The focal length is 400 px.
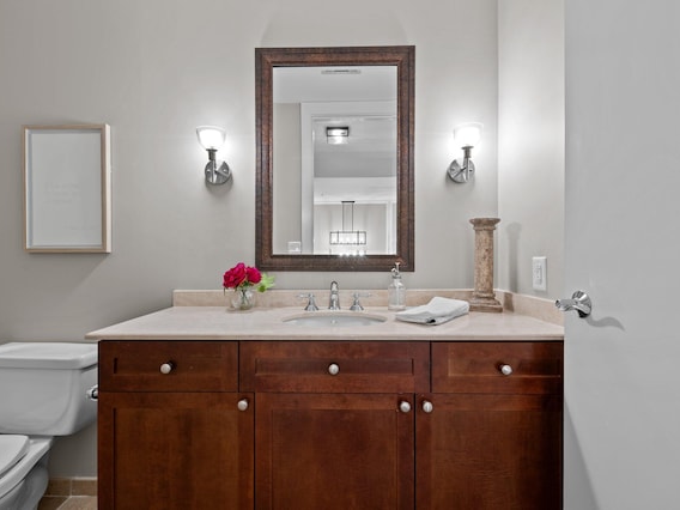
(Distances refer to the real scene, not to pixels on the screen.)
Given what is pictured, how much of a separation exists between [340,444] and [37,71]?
2.10 m

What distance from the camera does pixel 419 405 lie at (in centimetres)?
122

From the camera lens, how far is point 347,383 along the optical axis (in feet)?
4.01

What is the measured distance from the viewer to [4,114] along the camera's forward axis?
1.81 m

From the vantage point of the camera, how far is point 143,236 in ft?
5.98

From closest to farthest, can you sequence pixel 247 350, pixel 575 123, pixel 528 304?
pixel 575 123 → pixel 247 350 → pixel 528 304

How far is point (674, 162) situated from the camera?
2.28ft

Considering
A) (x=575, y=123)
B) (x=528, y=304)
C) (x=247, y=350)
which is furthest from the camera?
(x=528, y=304)

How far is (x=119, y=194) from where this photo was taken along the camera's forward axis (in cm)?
182

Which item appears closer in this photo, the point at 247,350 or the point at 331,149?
the point at 247,350

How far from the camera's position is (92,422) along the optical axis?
67.2 inches

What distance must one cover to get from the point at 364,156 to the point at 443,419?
3.79 ft

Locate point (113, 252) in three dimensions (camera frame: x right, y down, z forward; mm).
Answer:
(-1057, -14, 1822)

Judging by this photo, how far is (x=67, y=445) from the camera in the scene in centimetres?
181

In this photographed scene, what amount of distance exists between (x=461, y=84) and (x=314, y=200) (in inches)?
33.8

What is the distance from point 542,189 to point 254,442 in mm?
1305

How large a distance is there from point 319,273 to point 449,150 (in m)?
0.83

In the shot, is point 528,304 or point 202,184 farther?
point 202,184

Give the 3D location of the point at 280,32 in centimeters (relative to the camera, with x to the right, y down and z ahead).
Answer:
(-28, -103, 183)

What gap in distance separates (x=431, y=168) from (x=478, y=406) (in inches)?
41.9

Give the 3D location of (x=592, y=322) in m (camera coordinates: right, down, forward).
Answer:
(0.58, 0.15, 0.92)

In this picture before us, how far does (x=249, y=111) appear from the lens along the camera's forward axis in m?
1.83

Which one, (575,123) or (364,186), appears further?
(364,186)
